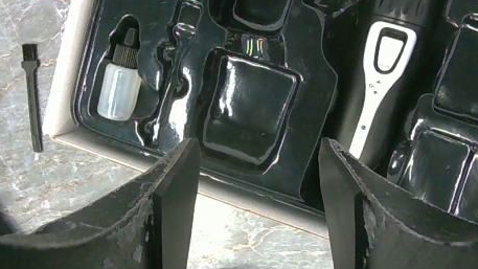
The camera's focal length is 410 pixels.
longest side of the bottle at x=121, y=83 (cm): 5.3
